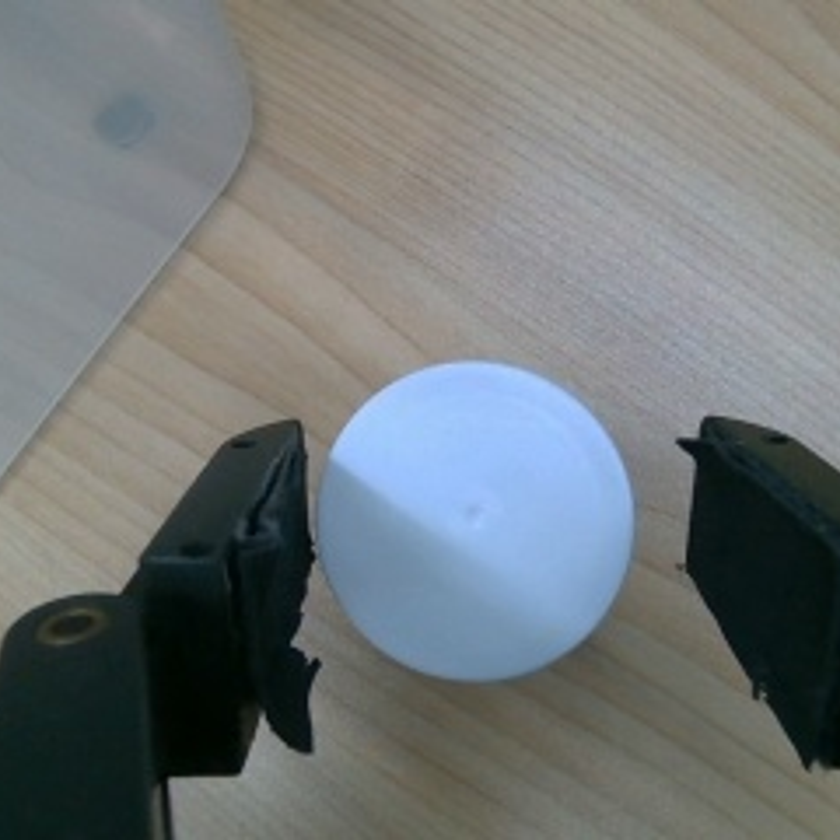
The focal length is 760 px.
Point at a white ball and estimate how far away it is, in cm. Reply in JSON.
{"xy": [477, 498], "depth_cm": 9.6}
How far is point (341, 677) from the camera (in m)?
0.143
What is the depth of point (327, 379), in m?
0.153
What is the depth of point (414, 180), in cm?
15.9
